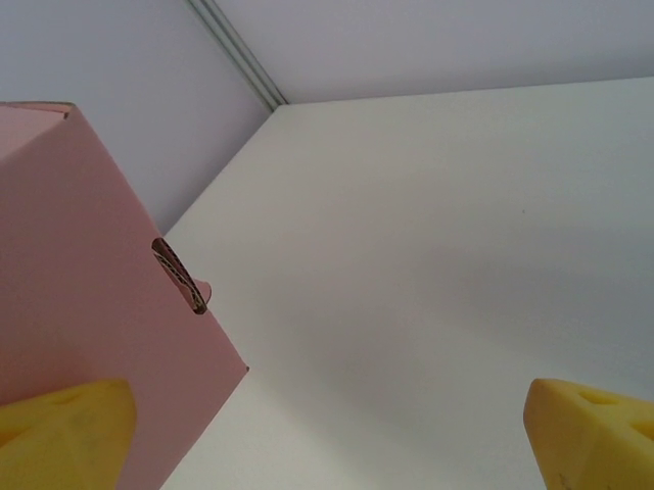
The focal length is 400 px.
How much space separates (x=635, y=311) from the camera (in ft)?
0.82

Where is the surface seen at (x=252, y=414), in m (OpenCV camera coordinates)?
(-0.071, 0.159, 0.370)

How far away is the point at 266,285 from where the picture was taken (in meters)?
0.48

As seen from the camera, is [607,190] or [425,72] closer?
[607,190]

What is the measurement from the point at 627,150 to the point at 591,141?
3.1 cm

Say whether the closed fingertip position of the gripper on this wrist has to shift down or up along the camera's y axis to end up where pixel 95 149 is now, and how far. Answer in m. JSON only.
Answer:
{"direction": "up", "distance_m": 0.058}

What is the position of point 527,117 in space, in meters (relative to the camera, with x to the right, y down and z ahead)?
(0.204, -0.130, 0.405)

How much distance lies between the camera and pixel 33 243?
8.3 centimetres

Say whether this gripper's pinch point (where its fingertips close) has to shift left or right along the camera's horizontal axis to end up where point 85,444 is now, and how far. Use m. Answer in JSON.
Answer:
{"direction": "left", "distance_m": 0.048}

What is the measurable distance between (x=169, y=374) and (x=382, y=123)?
50.3 centimetres

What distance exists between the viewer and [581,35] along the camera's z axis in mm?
390

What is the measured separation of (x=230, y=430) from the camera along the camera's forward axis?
1.219 ft

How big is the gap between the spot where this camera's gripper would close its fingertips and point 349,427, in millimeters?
245

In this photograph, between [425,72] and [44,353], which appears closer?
[44,353]

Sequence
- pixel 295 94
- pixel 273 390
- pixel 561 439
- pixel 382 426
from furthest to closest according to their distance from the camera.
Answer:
pixel 295 94 > pixel 273 390 > pixel 382 426 > pixel 561 439

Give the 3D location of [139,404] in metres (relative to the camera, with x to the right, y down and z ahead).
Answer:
(-0.052, 0.044, 0.109)

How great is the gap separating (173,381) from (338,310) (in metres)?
0.28

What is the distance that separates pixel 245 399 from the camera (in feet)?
1.27

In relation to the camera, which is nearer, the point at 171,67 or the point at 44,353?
the point at 44,353

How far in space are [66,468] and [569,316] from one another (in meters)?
0.29

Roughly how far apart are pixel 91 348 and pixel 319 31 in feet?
2.05

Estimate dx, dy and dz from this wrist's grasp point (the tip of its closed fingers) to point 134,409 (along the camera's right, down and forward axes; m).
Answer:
(-0.047, 0.004, 0.001)

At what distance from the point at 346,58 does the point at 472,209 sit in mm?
376

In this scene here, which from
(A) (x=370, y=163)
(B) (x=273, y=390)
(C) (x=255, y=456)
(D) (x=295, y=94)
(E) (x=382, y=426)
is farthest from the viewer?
(D) (x=295, y=94)

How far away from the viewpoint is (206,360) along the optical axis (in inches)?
4.99

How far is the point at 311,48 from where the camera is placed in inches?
25.79

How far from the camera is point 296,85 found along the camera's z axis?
2.560 feet
